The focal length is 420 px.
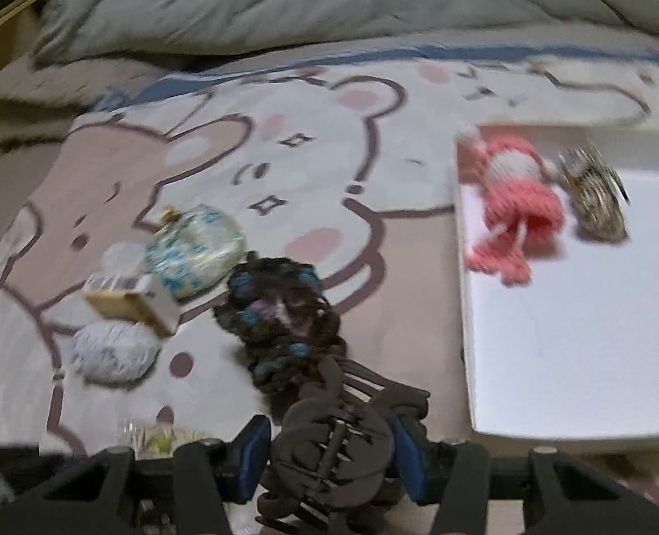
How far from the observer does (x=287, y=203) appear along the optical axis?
0.387 m

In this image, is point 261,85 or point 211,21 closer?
point 261,85

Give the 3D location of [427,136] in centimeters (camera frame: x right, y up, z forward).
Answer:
(9.9, 13.6, 41.3)

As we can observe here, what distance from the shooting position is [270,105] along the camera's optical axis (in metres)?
0.507

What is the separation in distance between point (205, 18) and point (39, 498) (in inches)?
30.43

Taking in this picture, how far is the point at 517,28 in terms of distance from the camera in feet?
1.923

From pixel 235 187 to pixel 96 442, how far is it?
276 mm

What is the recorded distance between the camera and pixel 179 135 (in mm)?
535

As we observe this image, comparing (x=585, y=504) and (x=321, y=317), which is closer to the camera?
(x=585, y=504)

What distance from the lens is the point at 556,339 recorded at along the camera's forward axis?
24.7 cm

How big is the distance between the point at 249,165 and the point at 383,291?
0.741ft

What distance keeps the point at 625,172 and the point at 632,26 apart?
1.714 ft

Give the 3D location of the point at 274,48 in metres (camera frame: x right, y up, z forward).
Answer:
(-0.100, 0.407, 0.699)

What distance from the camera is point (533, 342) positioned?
250 mm

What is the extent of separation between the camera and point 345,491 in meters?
0.111

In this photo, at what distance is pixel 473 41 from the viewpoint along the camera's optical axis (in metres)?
0.565

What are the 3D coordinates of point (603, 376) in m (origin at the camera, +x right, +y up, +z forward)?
(0.176, -0.064, 0.222)

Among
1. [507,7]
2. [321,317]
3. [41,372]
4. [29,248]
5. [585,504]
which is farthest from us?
[507,7]

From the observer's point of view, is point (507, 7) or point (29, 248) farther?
point (507, 7)

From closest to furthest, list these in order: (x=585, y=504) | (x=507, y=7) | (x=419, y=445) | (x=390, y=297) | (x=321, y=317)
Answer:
1. (x=585, y=504)
2. (x=419, y=445)
3. (x=321, y=317)
4. (x=390, y=297)
5. (x=507, y=7)

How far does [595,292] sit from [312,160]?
0.952 feet

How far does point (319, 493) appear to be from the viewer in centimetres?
11.1

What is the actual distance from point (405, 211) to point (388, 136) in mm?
112
